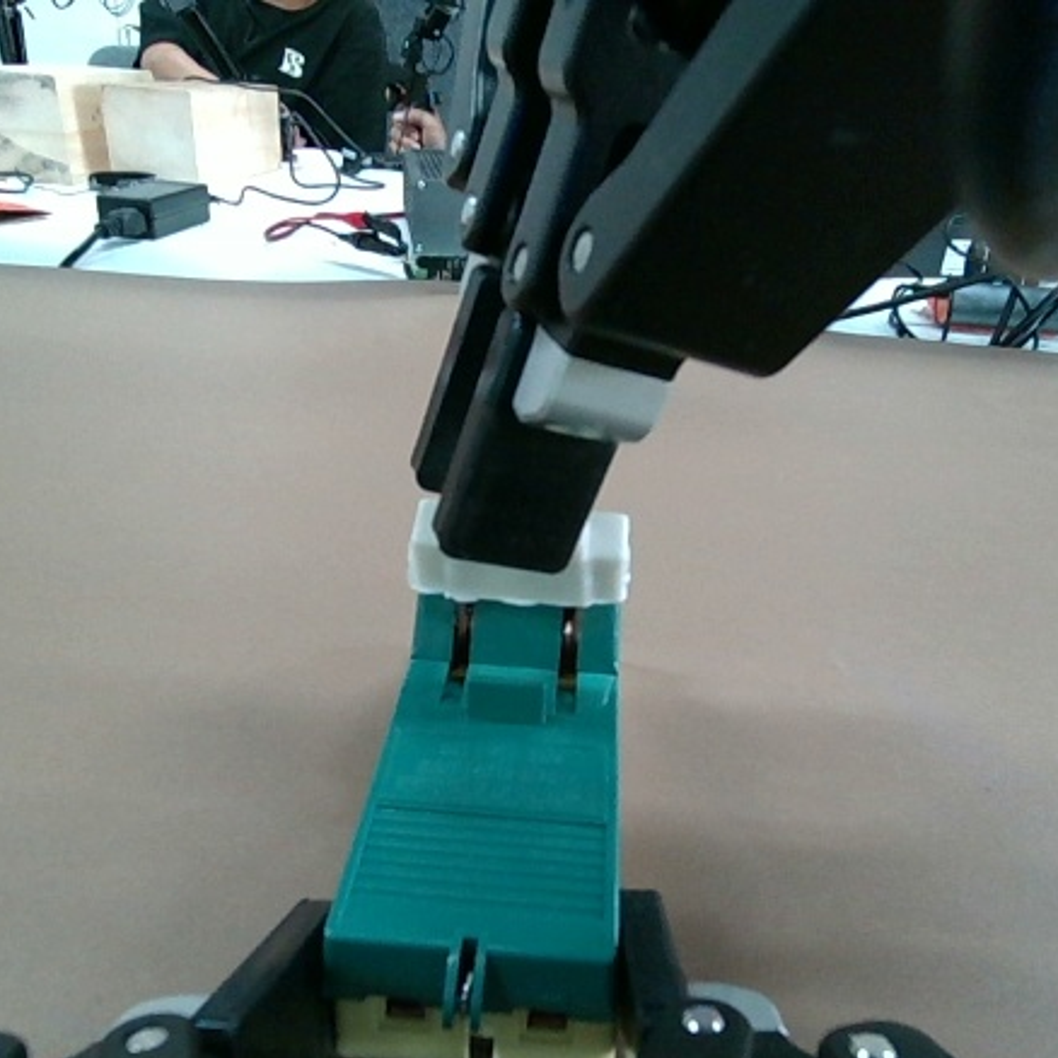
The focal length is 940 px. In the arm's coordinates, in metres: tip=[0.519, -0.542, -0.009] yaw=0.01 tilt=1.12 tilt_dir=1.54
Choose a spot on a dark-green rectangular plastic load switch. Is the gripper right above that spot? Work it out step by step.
Dark-green rectangular plastic load switch: at (491, 834)
Going straight down, the gripper lands at: (475, 944)
Offset right in the picture ≈ 0.001 m
Offset up in the picture ≈ -0.002 m
Picture right, in the arm's axes = (cos(yaw), sin(yaw)) = (cos(0.01), sin(0.01)) = (1.000, 0.010)
Picture up, in the arm's axes = (-sin(yaw), cos(yaw)) = (-0.010, 1.000)
Move = offset right * picture right + offset up * picture up = 0.001 * (1.000, 0.010) + (-0.002) * (-0.010, 1.000) = (0.001, -0.002) m
Target = tip + move = (0.519, -0.542) + (0.001, -0.002) = (0.520, -0.544) m
Length of the move = sqrt(0.001^2 + (-0.002)^2) = 0.002 m
Lined up (within 0.02 m)? 0.002 < 0.02, so yes
